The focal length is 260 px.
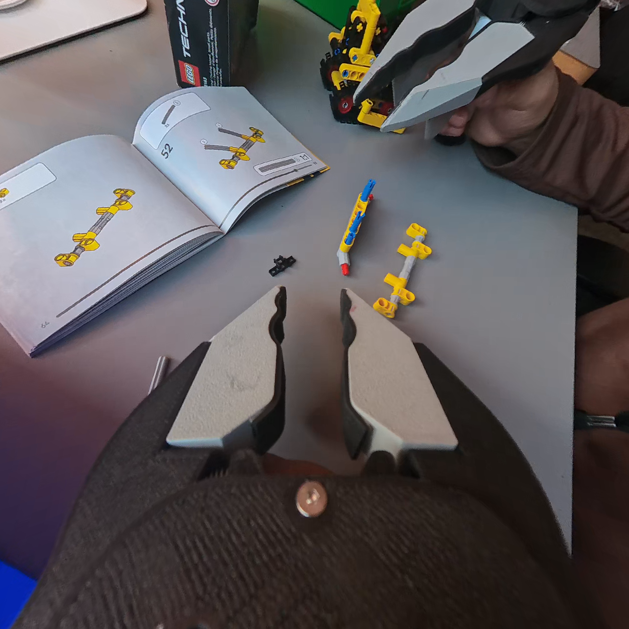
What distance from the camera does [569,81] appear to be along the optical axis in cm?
22.7

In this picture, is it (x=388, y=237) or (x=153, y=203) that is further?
(x=388, y=237)

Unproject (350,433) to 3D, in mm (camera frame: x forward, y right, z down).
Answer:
(75, 10, 34)

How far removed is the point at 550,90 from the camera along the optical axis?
20.9 centimetres

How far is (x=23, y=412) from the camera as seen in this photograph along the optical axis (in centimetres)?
12.3

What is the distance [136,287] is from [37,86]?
0.188 metres

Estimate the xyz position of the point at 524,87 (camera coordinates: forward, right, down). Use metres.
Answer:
(0.207, 0.165, -0.178)

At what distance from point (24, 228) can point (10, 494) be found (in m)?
0.131

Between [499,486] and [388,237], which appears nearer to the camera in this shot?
[499,486]

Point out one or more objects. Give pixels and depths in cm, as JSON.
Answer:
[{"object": "grey axle carrying yellow connectors", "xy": [403, 270], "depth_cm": 19.7}, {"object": "partly built yellow vehicle", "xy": [357, 64], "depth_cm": 23.0}, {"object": "grey tabletop", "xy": [476, 306], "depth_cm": 20.8}, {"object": "open instruction booklet", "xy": [142, 211], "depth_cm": 15.9}]

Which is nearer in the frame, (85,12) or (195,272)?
(195,272)

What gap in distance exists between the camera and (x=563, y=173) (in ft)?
0.854

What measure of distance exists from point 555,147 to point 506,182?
43 millimetres

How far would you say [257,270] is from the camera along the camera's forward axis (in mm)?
179

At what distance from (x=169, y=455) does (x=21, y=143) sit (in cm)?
24.5

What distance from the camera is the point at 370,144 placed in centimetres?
25.5

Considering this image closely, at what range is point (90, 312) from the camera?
141mm

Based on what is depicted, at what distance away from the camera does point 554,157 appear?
254mm
